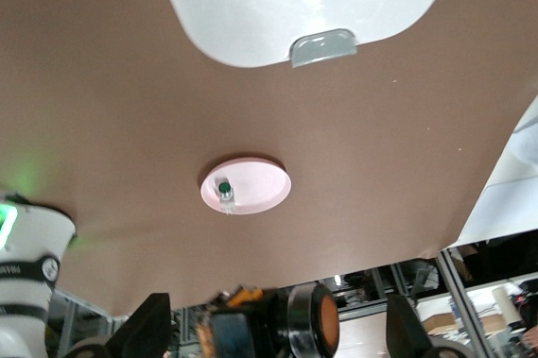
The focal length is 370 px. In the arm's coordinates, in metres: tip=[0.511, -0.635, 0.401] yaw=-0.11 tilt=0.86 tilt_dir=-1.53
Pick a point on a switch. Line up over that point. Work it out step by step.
Switch: at (317, 322)
Going straight down, the gripper lands at: (235, 18)
Error right in the picture ≈ 0.026 m
Error up in the picture ≈ -0.131 m
Picture right, in the arm's axes = (cos(yaw), sin(yaw)) = (cos(-0.11), sin(-0.11)) = (0.994, -0.110)
Picture up, in the arm's axes = (-sin(yaw), cos(yaw)) = (0.110, 0.994)
Move = error right × picture right + error up × picture up = 0.026 × (0.994, -0.110) + (-0.131) × (0.110, 0.994) = (0.011, -0.133) m
New position = tip + move = (0.511, -0.635) + (0.011, -0.133) = (0.522, -0.768) m
Distance to move = √(0.011² + (-0.133)²) = 0.133 m
Lined up already (within 0.02 m)? 0.133 ≥ 0.02, so no
